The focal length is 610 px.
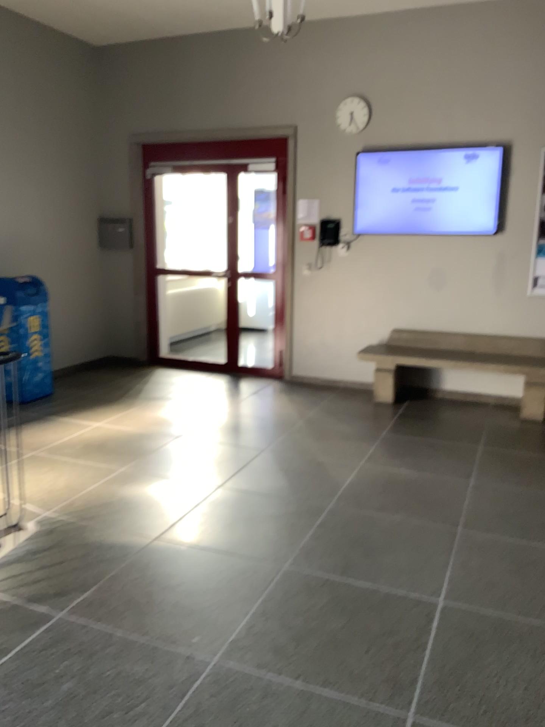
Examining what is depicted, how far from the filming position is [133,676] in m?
2.09

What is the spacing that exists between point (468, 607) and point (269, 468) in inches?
66.4

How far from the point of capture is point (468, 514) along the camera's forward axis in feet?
10.9

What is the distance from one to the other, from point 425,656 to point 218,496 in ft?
5.21

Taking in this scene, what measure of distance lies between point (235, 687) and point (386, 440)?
2700mm

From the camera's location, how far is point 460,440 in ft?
14.9

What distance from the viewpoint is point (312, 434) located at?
460 cm

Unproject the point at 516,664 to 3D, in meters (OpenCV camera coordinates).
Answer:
(0.86, 1.07, 2.17)

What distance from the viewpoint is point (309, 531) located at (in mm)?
3113

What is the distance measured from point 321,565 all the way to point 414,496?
0.97 m

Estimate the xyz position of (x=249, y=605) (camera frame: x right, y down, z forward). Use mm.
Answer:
(-97, 991, 2494)

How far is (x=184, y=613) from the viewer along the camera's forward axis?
2.44m

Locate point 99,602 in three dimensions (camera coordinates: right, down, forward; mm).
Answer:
(-712, 983, 2502)

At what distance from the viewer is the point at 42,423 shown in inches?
183

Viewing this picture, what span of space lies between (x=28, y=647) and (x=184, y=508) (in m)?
1.22

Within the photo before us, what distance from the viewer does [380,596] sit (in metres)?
2.56

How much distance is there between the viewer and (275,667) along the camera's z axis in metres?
2.13
